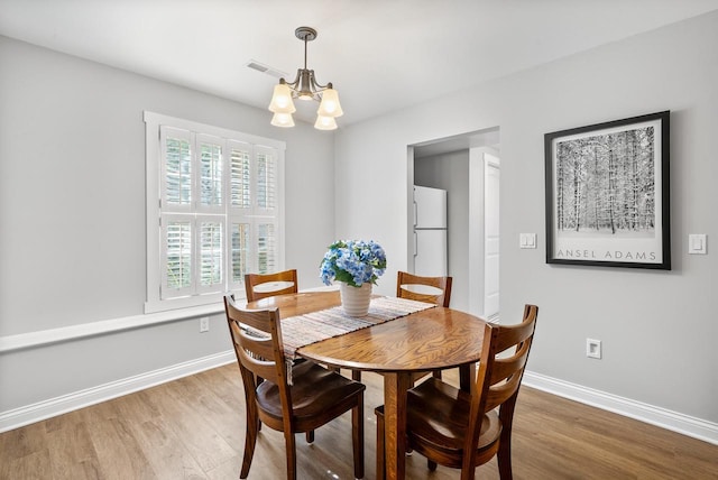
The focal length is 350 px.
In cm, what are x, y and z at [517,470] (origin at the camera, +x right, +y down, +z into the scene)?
(80, 116, 177)

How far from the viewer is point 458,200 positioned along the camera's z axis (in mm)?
4645

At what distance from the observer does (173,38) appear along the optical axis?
2.30m

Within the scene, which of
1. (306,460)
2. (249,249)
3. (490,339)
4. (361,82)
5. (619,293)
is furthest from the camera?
(249,249)

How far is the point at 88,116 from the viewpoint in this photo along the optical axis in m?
2.56

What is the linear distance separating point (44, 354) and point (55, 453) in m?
0.68

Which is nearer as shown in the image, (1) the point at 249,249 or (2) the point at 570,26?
(2) the point at 570,26

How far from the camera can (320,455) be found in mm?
1902

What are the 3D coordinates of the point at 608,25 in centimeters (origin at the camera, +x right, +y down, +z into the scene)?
(153, -132, 216)

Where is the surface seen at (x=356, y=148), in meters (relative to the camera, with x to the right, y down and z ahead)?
(-0.03, -1.06, 4.07)

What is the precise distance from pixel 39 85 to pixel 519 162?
3467mm

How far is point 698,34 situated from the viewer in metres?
2.06

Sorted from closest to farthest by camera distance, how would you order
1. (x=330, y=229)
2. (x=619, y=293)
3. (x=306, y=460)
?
(x=306, y=460), (x=619, y=293), (x=330, y=229)

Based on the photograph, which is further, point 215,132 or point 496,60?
point 215,132

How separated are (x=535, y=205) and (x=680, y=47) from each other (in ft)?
3.98

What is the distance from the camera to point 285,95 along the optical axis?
6.37 feet

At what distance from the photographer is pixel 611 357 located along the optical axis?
2.38m

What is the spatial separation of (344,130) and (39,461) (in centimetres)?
372

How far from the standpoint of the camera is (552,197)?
2.60 meters

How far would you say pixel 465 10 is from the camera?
2002 millimetres

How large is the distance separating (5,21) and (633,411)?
460 cm

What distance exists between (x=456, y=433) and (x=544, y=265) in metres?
1.78
